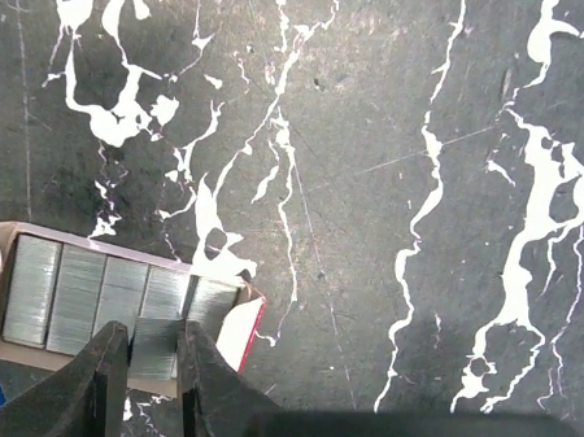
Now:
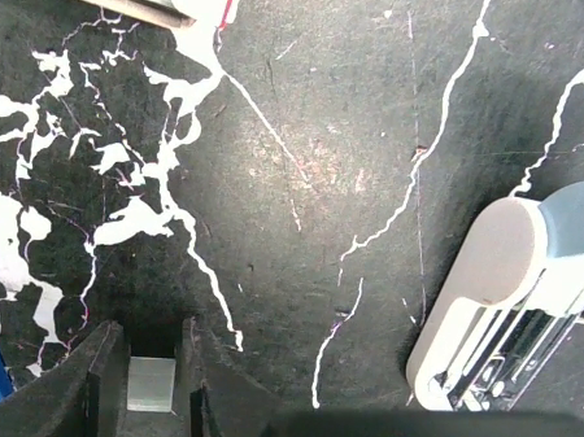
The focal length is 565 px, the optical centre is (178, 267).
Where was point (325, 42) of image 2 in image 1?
[293, 384]
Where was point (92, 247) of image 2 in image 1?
out of view
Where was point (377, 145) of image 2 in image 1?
out of view
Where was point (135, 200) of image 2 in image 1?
out of view
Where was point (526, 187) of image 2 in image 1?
out of view
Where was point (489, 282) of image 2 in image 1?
out of view
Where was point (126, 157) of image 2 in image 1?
out of view
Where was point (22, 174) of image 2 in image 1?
out of view
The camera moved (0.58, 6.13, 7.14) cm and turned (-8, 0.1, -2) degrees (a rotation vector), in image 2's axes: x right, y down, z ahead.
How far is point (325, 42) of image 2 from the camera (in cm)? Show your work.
Same point in image 1: (293, 384)
Lens distortion: small
Without the rotation = (293, 384) rotated by (8, -0.1, 2) degrees = (287, 307)
Shift in y = 307 - 42 = 265 px
Pixels from centre = 307 - 267 = 40 px
Depth = (focal length * move down - pixels from centre * move ahead) / shift = (565 * 6.13 - 40 * 7.14) / 265 = (3463.45 - 285.6) / 265 = 3177.85 / 265 = 12.0 cm
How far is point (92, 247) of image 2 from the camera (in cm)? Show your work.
Same point in image 1: out of view, so can't triangulate
Estimated depth ≈ 14.0 cm
